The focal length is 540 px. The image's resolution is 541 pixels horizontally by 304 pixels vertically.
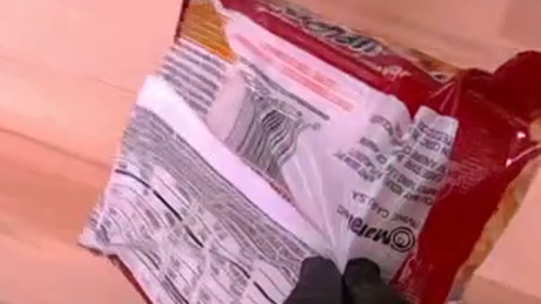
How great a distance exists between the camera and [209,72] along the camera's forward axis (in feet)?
0.436

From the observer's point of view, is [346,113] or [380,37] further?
[380,37]

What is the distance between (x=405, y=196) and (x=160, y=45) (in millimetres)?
129

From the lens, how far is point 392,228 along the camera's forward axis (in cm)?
10.6

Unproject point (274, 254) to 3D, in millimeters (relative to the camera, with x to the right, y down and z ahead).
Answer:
(1, 23, 117)

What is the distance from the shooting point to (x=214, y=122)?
0.426 feet

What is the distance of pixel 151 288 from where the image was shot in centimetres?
13.7

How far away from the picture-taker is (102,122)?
20.4 centimetres

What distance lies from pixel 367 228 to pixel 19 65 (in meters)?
0.162

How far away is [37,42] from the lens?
0.210 metres

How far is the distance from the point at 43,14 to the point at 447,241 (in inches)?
6.89

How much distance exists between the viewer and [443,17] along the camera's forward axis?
0.630 ft

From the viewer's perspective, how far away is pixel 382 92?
11.0cm

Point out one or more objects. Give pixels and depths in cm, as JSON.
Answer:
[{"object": "red Maruchan noodle packet", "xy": [316, 153], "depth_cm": 11.4}]

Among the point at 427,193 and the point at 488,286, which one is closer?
the point at 427,193

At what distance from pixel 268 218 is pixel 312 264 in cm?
2.2

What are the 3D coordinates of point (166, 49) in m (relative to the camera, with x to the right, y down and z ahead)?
(-0.038, -0.038, 0.203)
